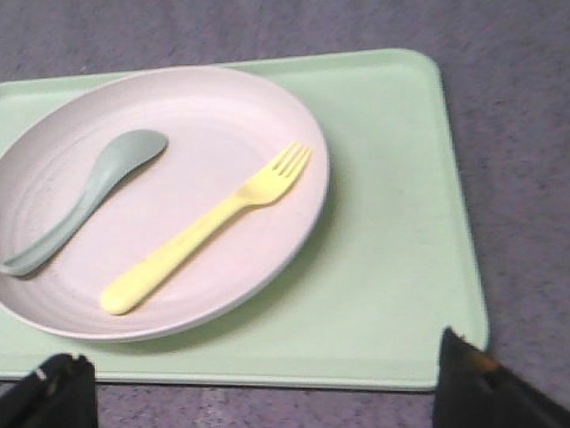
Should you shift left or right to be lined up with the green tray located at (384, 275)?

Right

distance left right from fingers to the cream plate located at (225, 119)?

Left by 23 millimetres

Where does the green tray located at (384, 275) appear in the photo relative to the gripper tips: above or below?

Above

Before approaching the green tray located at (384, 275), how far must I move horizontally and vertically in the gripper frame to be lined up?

Right by 70 millimetres; down by 65 millimetres

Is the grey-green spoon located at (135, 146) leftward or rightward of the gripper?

Left

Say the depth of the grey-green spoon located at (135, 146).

Around 409 millimetres

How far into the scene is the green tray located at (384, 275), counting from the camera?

Around 322 millimetres

